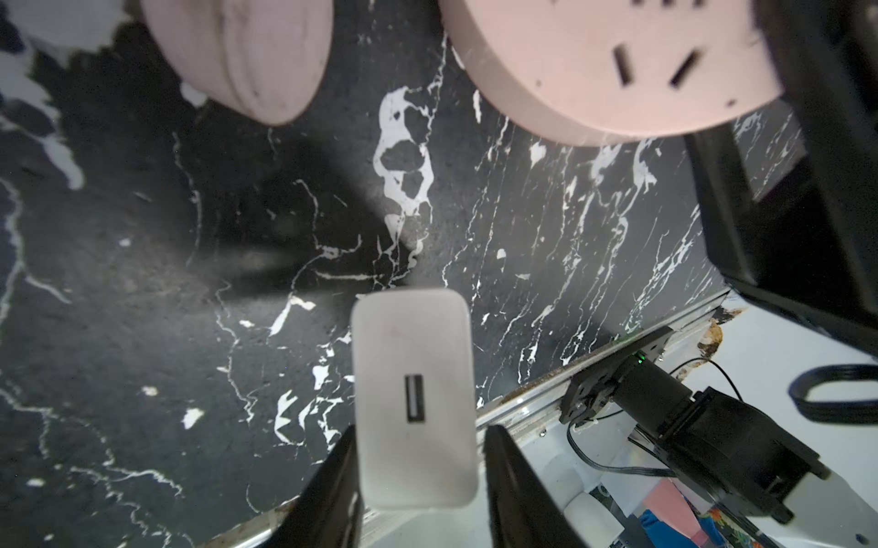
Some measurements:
Question: Would a block dropped immediately to the image-right of the plug crowd the space between the plug and the socket?
Answer: yes

Question: A tool is carried from the socket straight over to the plug. Does it head left or right in the picture?
Answer: left

Question: Compared with the socket, does the plug have more room between it and the photo's top edge?
Answer: yes

